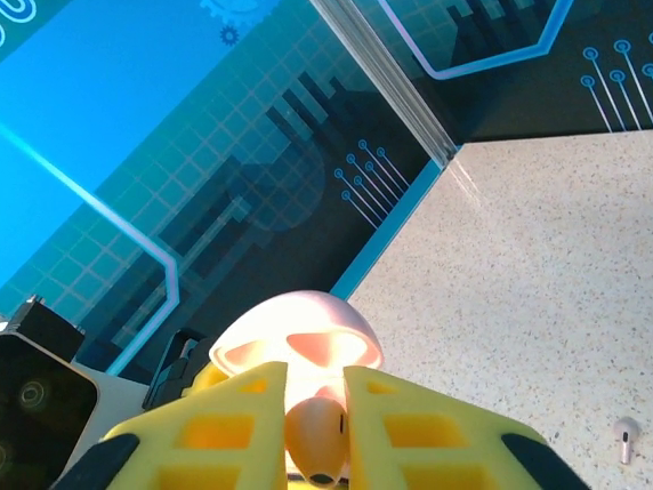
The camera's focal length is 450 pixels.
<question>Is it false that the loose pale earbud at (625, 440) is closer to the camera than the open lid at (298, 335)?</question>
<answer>Yes.</answer>
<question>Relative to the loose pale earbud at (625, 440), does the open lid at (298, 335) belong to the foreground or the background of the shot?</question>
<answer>The foreground.</answer>
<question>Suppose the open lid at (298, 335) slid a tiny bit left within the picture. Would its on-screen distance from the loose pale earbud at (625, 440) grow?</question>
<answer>Yes.</answer>
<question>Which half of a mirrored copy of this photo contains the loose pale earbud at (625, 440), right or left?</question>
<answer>Left.</answer>
